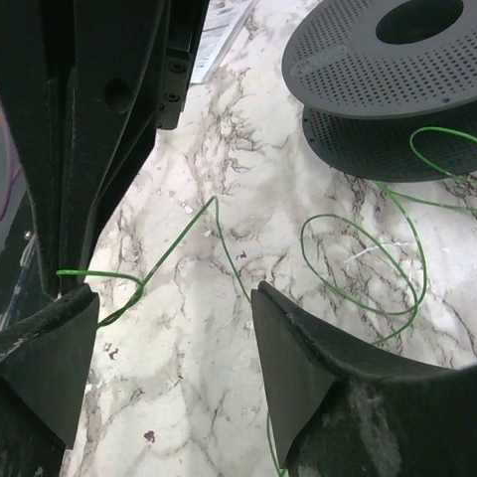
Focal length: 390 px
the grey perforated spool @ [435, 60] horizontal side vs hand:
right
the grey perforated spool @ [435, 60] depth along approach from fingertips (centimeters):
16.7
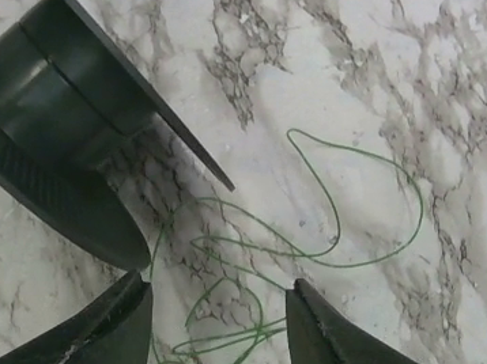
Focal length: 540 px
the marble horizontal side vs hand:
right
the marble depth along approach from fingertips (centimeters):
29.8
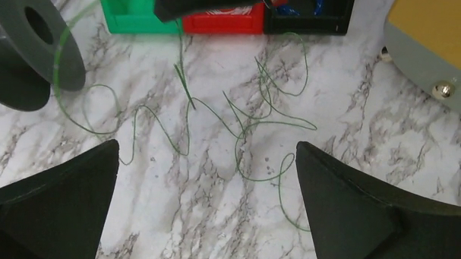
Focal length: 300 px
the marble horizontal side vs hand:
left
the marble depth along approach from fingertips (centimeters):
6.2
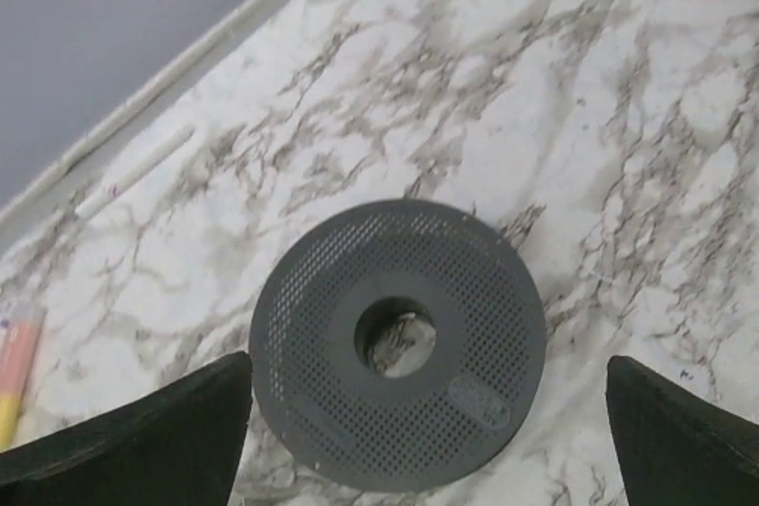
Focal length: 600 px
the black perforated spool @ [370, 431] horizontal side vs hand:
left
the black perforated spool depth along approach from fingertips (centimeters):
9.6
